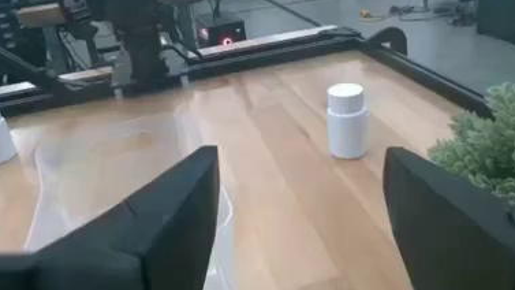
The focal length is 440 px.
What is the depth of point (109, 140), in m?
0.569
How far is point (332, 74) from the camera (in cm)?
69.1
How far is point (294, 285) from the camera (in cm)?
31.4
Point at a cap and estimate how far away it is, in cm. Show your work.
Position in the image: (347, 92)
Opposite edges: (328, 99), (364, 99)
Span in pixels = 364 - 328 = 36 px
Real span ~ 3.6 cm
Distance = focal length * real span / span in pixels = 440 * 3.6 / 36 = 44.0 cm
